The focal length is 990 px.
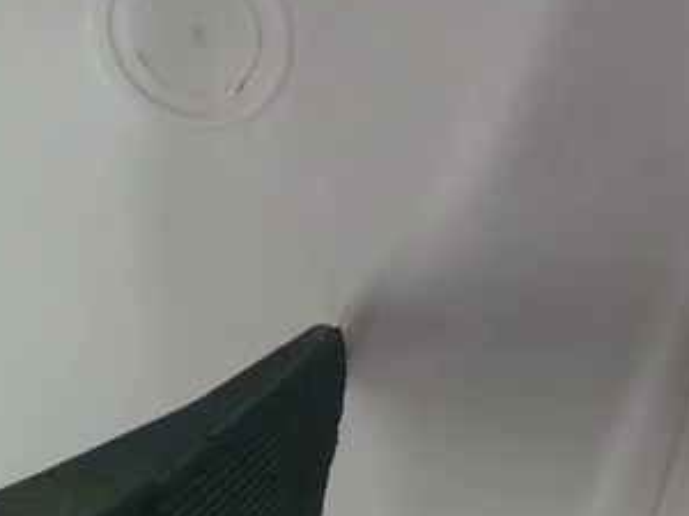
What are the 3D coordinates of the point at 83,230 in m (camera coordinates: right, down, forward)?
(-0.037, -0.004, 0.159)

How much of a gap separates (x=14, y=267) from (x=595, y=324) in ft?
0.289

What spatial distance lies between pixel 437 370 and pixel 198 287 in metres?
0.038

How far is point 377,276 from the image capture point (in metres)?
0.151

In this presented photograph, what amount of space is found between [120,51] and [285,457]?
63 millimetres

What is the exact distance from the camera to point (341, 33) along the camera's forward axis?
0.455ft

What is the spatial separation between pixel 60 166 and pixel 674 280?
9.1 cm

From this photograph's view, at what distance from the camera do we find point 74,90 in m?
0.151

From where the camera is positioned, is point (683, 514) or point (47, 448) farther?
point (47, 448)

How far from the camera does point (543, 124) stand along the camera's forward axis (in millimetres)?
136

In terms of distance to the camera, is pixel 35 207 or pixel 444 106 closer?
pixel 444 106

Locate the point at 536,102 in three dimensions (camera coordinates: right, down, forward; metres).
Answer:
(0.027, -0.022, 0.135)

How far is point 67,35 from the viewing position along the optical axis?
0.148 meters

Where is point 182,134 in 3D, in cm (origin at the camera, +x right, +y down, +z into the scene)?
(-2.2, -1.8, 15.0)

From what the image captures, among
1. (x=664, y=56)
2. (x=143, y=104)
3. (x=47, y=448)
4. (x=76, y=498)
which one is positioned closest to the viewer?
(x=76, y=498)

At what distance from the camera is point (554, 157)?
0.137 m

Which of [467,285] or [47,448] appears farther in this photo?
[47,448]

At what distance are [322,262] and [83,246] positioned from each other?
36mm

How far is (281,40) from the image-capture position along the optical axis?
0.141 m

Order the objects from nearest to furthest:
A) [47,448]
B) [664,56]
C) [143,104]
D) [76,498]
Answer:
[76,498] < [664,56] < [143,104] < [47,448]

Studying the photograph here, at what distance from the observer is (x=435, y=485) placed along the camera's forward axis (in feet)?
0.527

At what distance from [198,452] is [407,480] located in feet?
0.221

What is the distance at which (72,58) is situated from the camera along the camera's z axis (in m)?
0.149
